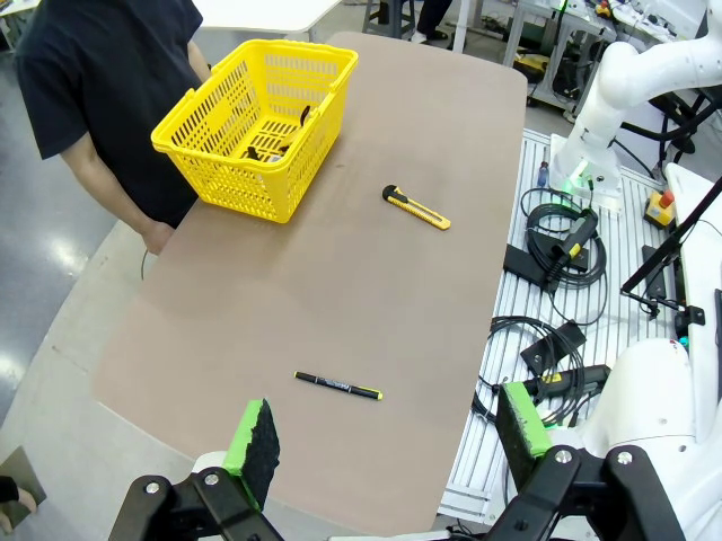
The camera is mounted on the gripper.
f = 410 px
Pixel [276, 232] closer than pixel [196, 384]? Answer yes or no.

No

What's the distance from my viewpoint to pixel [126, 257]? Answer in centimetres. Round it. Just the number.

175

Need the camera-distance difference: pixel [343, 98] minus pixel [181, 338]. Answer in centimetres. Round it. Just the number.

12

How far away from the viewer does pixel [450, 28] sit? Answer in centimetres. Round it. Just the number.

277

If you measured straight from pixel [181, 338] to pixel [196, 384] with a ruler, what would you get? Answer in centimetres. Round it. Just the number.

9

